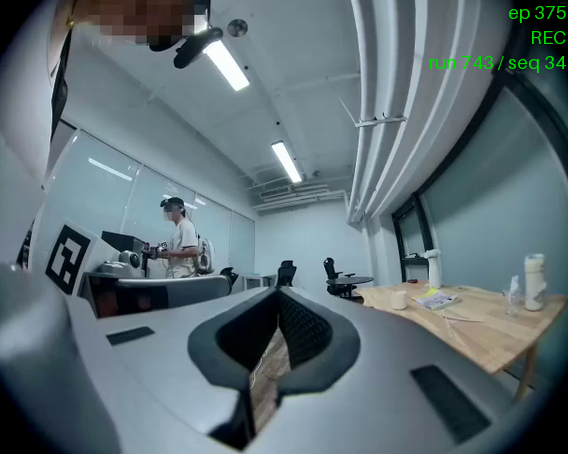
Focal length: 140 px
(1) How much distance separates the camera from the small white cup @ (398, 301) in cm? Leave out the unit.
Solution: 62
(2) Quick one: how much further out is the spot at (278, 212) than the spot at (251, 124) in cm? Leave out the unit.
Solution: 213
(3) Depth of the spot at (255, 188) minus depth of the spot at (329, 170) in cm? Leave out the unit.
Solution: 79
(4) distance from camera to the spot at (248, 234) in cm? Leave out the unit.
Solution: 394
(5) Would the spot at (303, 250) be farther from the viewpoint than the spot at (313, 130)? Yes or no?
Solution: yes
